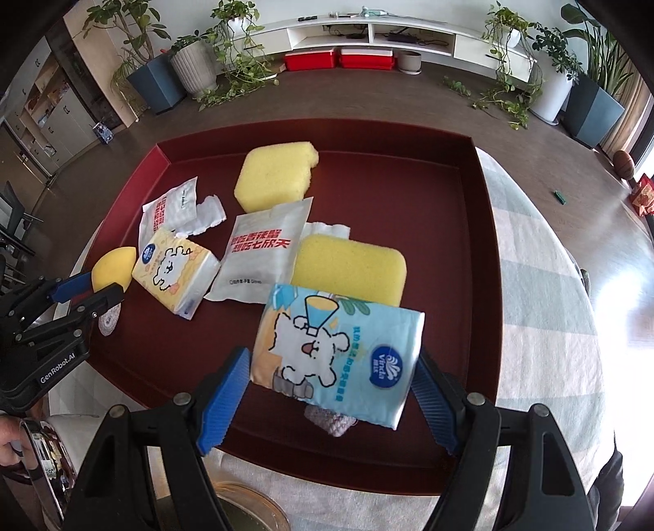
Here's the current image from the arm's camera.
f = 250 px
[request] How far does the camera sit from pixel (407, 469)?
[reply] Approximately 0.114 m.
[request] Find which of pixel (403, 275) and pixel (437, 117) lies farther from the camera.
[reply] Pixel (437, 117).
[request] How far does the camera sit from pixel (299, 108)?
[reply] Roughly 1.043 m.
